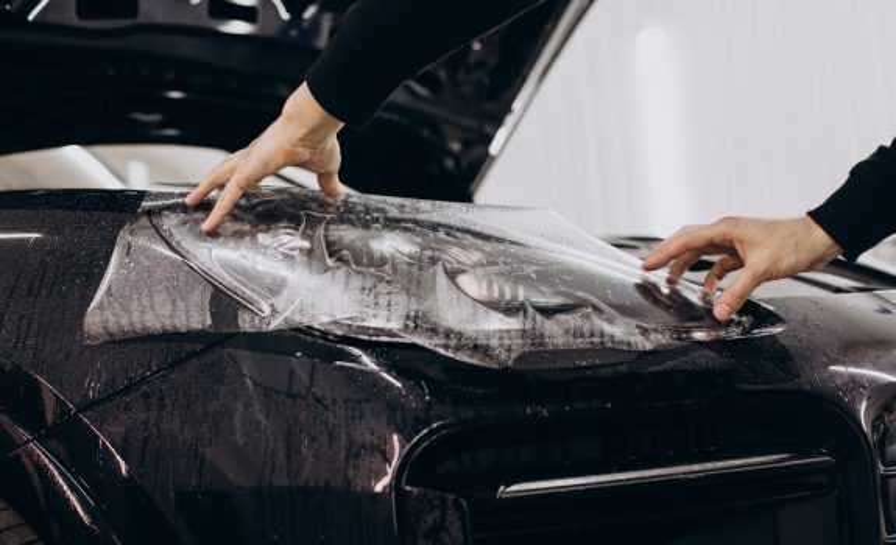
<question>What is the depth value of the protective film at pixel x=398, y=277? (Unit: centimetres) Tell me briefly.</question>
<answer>Roughly 108.0 cm.</answer>
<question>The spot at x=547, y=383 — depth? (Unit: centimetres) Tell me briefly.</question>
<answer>Approximately 104.7 cm.</answer>
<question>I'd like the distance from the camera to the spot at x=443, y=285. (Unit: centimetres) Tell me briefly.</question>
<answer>It's about 108.2 cm away.</answer>
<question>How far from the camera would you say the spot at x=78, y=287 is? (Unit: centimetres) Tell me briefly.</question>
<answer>It's about 106.1 cm away.</answer>
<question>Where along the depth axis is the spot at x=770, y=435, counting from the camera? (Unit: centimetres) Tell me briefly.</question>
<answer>112.0 cm or so.</answer>
